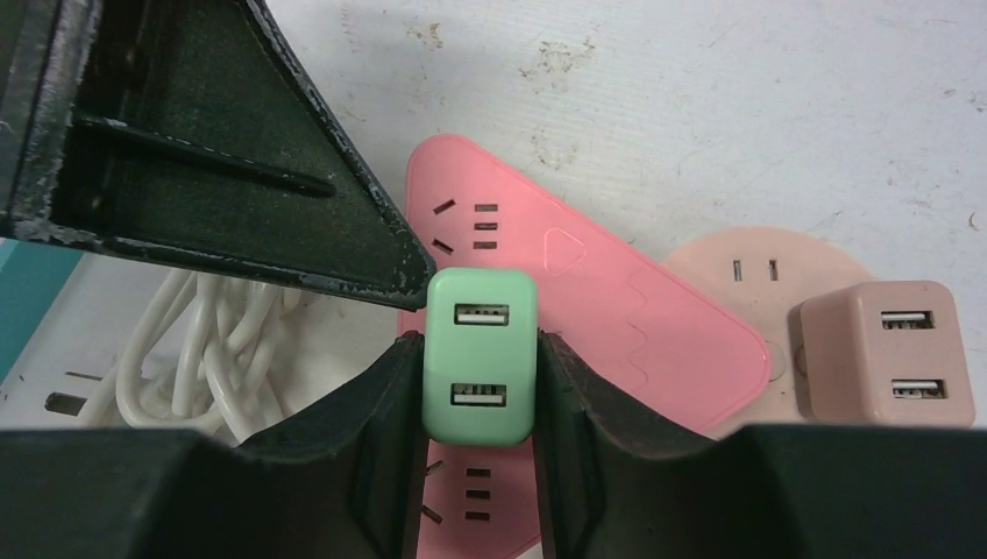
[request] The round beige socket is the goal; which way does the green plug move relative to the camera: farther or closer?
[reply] farther
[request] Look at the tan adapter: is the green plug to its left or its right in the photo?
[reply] left
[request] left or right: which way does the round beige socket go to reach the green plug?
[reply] left
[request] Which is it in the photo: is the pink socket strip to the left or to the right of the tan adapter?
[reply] left
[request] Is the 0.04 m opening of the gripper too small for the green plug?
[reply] no
